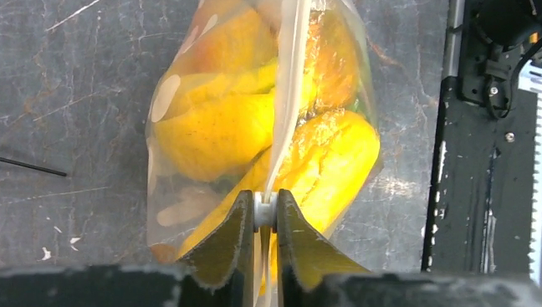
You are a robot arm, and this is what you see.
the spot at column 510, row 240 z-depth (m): 0.381
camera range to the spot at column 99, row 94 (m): 0.342
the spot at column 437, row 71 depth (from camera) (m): 0.405
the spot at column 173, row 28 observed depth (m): 0.365
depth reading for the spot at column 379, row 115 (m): 0.385
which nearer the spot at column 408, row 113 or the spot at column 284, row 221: spot at column 284, row 221
